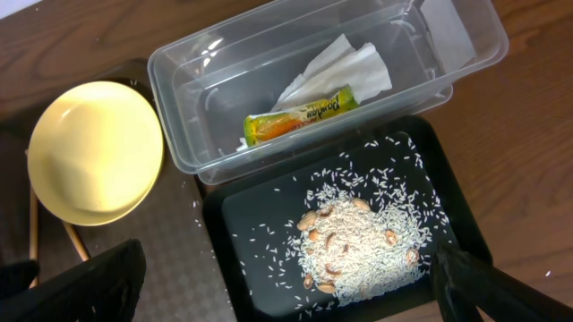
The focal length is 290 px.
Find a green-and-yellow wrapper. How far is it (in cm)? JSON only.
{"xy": [267, 125], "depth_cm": 32.9}
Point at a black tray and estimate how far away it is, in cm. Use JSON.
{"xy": [245, 205], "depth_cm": 35.6}
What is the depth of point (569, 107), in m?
0.34
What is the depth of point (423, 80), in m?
0.35
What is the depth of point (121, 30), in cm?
40.8
